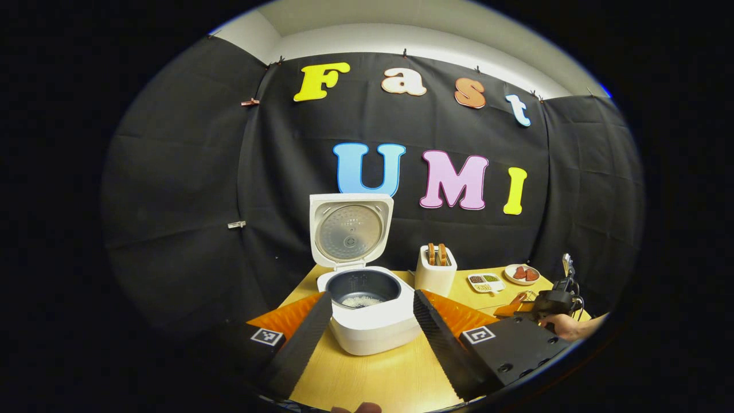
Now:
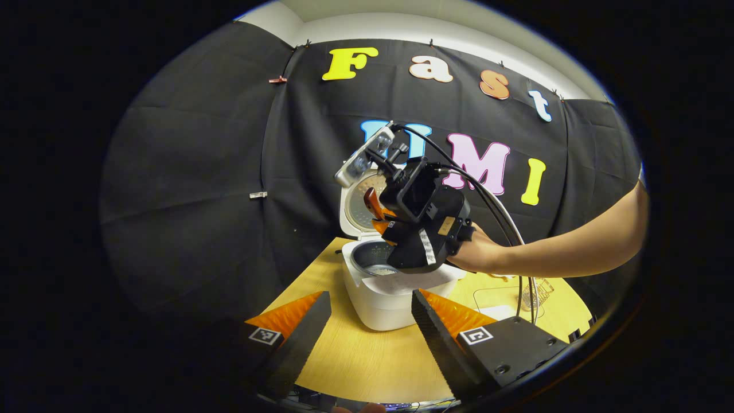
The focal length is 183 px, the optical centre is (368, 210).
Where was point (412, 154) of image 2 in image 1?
[386, 176]
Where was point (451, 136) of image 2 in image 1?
[426, 154]
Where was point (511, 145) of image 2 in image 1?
[489, 157]
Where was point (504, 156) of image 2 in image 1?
[483, 169]
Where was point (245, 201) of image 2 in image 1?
[224, 231]
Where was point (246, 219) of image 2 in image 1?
[226, 249]
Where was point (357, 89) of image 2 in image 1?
[329, 110]
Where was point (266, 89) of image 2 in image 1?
[239, 113]
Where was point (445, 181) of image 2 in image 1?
[422, 201]
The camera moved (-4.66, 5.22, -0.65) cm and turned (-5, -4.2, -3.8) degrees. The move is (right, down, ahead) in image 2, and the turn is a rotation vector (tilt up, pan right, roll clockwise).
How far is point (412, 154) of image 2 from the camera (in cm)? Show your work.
Match in image 1: (386, 176)
Lens distortion: too large to triangulate
Depth by eye: about 78.5 cm
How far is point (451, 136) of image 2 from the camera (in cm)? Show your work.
Match in image 1: (426, 154)
Lens distortion: too large to triangulate
Depth by eye: about 73.5 cm
